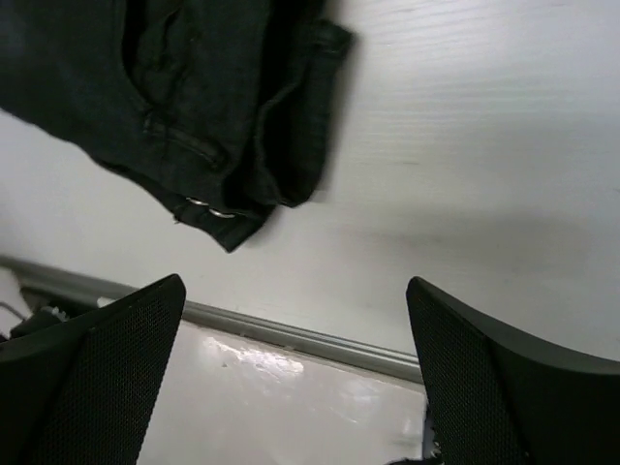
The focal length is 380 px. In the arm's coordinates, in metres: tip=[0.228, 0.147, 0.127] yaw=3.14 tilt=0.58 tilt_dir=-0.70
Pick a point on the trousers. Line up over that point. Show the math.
Trousers: pixel (199, 99)
Where the gripper would land: (385, 181)
Gap right in the picture ≈ -0.105 m
Gap up in the picture ≈ 0.049 m
Picture right, in the arm's axes = (cos(yaw), sin(yaw)) = (cos(3.14), sin(3.14)) = (-1.000, 0.002)
Picture up, in the arm's axes = (-sin(yaw), cos(yaw)) = (-0.002, -1.000)
Move = gap right × picture right + gap up × picture up = -0.105 × (-1.000, 0.002) + 0.049 × (-0.002, -1.000) = (0.105, -0.049) m
Target = tip + move = (0.228, 0.147) + (0.105, -0.049) = (0.333, 0.098) m
Distance to move = √(0.105² + (-0.049)²) = 0.116 m
Lined up before moving (within 0.02 m)? 0.116 ≥ 0.02, so no
